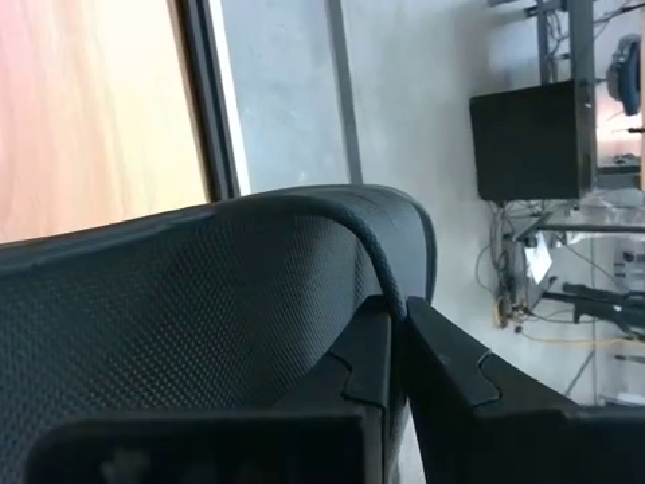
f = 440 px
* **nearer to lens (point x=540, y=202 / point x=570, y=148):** Point x=570, y=148.
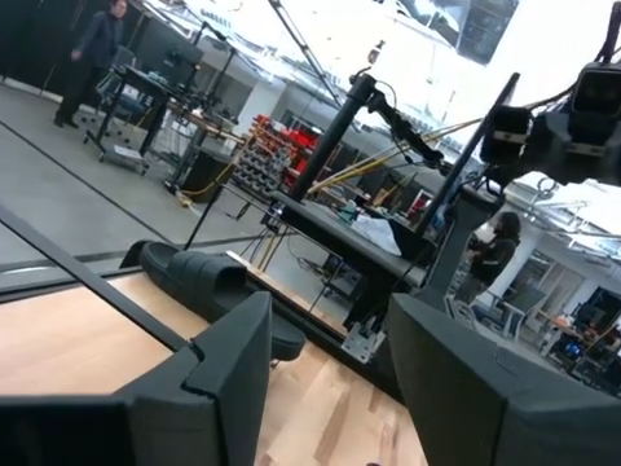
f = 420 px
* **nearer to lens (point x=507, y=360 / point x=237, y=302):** Point x=507, y=360.
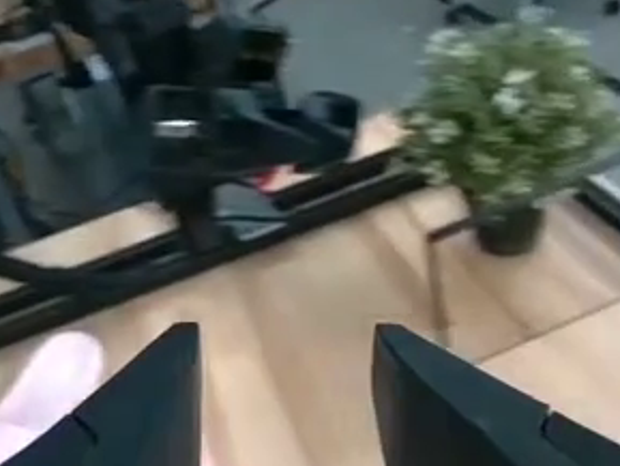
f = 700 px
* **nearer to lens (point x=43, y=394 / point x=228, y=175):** Point x=228, y=175.
